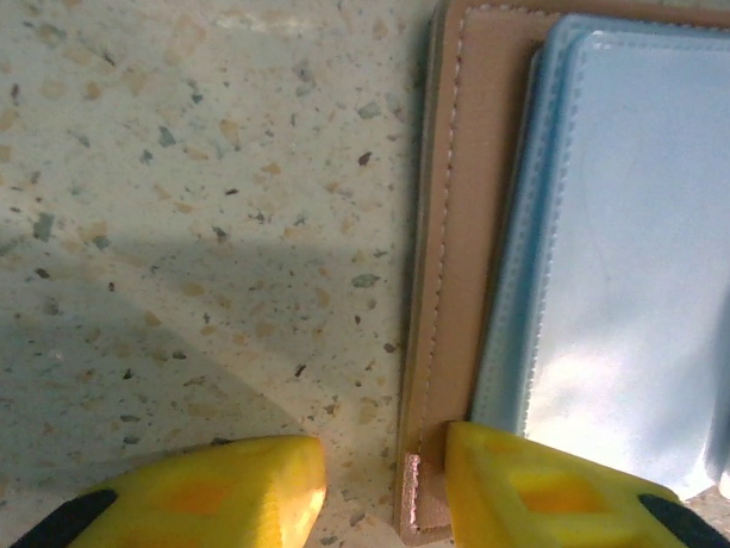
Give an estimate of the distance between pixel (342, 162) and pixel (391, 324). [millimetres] approx. 30 mm
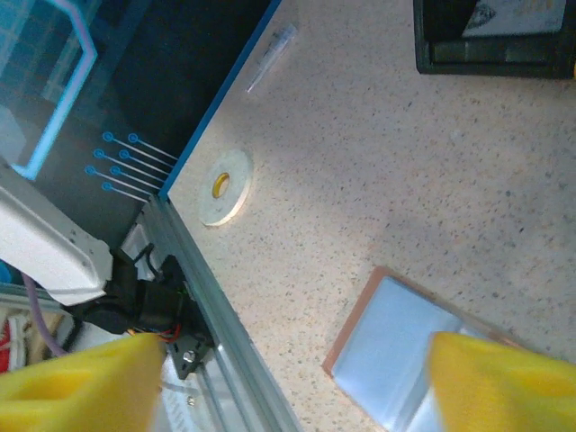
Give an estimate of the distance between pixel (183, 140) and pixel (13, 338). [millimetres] approx. 629 mm
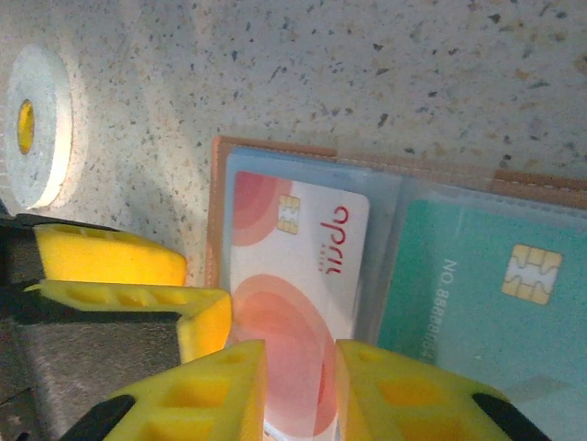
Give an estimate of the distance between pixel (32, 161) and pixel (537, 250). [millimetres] approx. 315 mm
